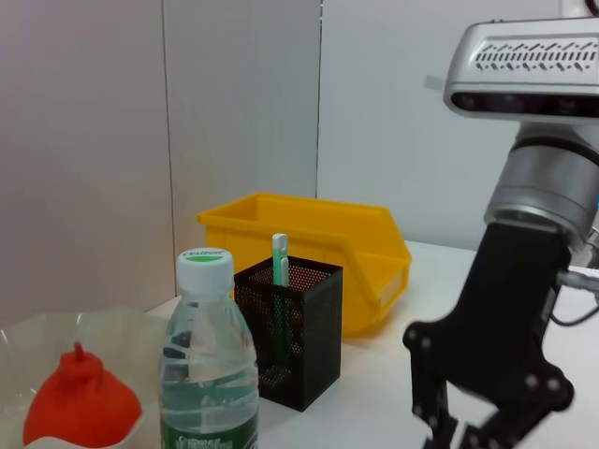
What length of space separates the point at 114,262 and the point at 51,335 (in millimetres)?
119

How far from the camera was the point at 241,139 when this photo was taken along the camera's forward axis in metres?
0.81

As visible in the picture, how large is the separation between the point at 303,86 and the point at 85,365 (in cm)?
65.2

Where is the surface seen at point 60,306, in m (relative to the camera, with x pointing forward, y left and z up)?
(0.567, 0.229, -0.078)

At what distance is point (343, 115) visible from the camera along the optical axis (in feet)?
3.29

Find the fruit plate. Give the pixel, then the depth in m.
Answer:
(28, 341), 0.511 m

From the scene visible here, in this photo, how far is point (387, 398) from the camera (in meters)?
0.51

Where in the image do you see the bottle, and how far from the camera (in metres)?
(208, 375), 0.317 metres

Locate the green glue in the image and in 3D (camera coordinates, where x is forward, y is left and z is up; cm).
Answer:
(279, 271), at (52.5, 1.3, -4.1)

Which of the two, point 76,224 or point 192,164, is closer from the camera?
point 76,224

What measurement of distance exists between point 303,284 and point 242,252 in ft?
0.41

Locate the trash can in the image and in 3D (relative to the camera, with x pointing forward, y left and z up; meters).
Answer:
(328,238), at (0.581, -0.036, -0.012)

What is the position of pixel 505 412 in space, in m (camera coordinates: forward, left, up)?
(0.293, -0.108, -0.095)

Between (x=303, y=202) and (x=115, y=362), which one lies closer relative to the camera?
(x=115, y=362)

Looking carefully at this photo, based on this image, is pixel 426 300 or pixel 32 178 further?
pixel 426 300

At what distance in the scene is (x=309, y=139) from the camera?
1003 mm

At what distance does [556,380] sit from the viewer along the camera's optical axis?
0.28m

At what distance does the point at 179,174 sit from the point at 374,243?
10.01 inches

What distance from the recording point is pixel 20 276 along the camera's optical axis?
0.52 meters

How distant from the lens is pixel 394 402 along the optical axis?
1.643 feet

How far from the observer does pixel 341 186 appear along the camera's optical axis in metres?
1.04

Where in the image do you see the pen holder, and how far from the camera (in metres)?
(295,338), 0.472 metres

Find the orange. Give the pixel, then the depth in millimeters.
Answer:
[80,403], 407 millimeters
